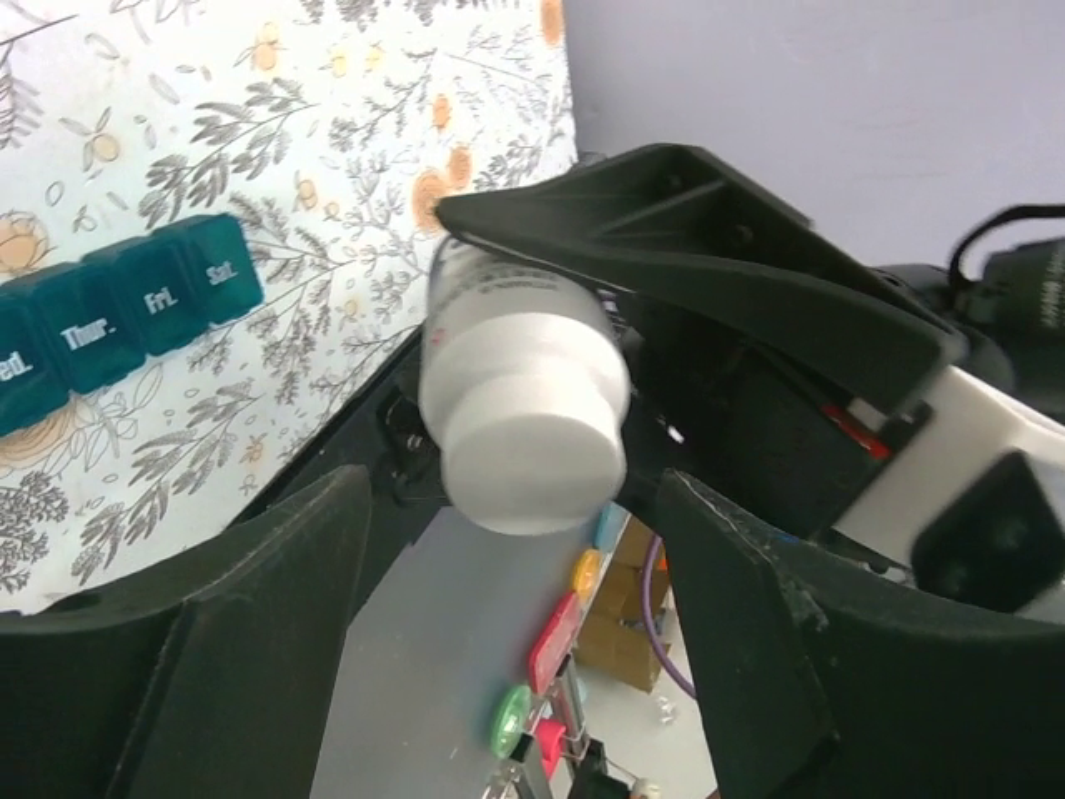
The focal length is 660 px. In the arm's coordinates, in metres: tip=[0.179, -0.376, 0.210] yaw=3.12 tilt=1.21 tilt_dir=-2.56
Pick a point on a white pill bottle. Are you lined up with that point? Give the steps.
White pill bottle: pixel (523, 395)
Spot straight below the gripper: (513, 484)
Error right in the image ≈ -0.008 m
Error up in the image ≈ 0.025 m
Image right, in the arm's axes = (cos(yaw), sin(yaw)) = (cos(3.12), sin(3.12)) = (-1.000, 0.022)
Image up, in the arm's axes = (-sin(yaw), cos(yaw)) = (-0.022, -1.000)
Move = error right × image right + error up × image up = -0.008 × (-1.000, 0.022) + 0.025 × (-0.022, -1.000) = (0.007, -0.025) m
Target = tip + move = (0.179, -0.376) + (0.007, -0.025) = (0.186, -0.401) m
Length of the move = √(0.007² + (-0.025)²) = 0.026 m
Lined up (within 0.02 m)? 0.026 ≥ 0.02, so no
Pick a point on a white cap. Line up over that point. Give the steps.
White cap: pixel (534, 453)
Spot straight below the gripper: (513, 484)
Error right in the image ≈ -0.008 m (measured in the arm's xy plane; from this camera angle, the point appears right of the landing spot)
Error up in the image ≈ 0.012 m
Image right, in the arm's axes = (cos(yaw), sin(yaw)) = (cos(3.12), sin(3.12)) = (-1.000, 0.022)
Image up, in the arm's axes = (-sin(yaw), cos(yaw)) = (-0.022, -1.000)
Move = error right × image right + error up × image up = -0.008 × (-1.000, 0.022) + 0.012 × (-0.022, -1.000) = (0.008, -0.012) m
Target = tip + move = (0.179, -0.376) + (0.008, -0.012) = (0.187, -0.388) m
Length of the move = √(0.008² + (-0.012)²) = 0.014 m
Lined up before the move (within 0.02 m)? 0.014 < 0.02, so yes
